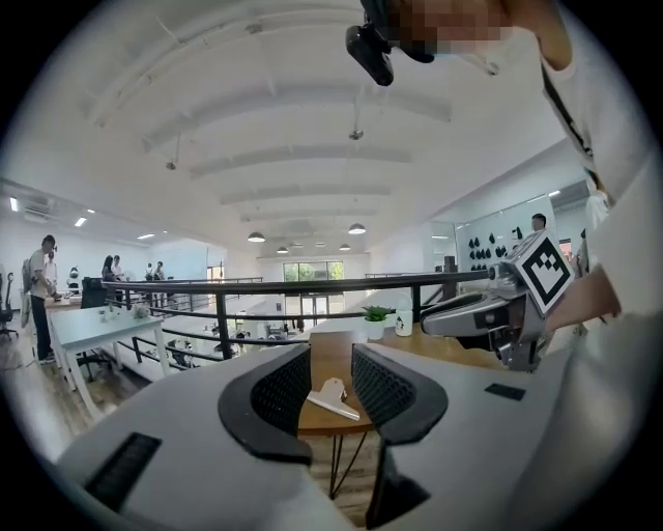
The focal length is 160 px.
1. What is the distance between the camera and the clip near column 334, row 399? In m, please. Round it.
About 0.3 m.
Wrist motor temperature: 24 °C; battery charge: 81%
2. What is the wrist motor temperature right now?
The wrist motor temperature is 24 °C.
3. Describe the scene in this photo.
A wrist or hand-held camera looks out over a bright, white upper-floor space with a curved ceiling and a dark railing. A gripper with black textured fingers is in front of a wooden table that holds a few small items. Several people are standing in the background on both sides.
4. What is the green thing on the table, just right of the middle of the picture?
A small potted plant
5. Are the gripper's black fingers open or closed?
The fingers are open, with a gap between them.
